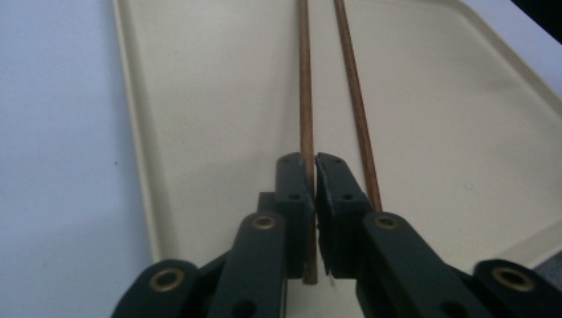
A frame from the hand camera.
Question: Where along the depth axis is the point at (324, 245), counting from the camera? Use cm.
Answer: About 8.7 centimeters.

Question: Of the point at (536, 223) and the point at (97, 19), which sits deeper in the scene?
Answer: The point at (536, 223), it's more distant.

Question: Tell me the distance from the viewpoint to the point at (431, 211). Use cm.
Answer: 16.7 centimeters or so.

Question: What's the distance from my viewpoint to the point at (122, 194)? Use cm.
Answer: It's about 11.5 centimeters away.

Question: Work out how far the point at (318, 123) is from the camera's viewpoint. Use cm.
Answer: About 17.2 centimeters from the camera.

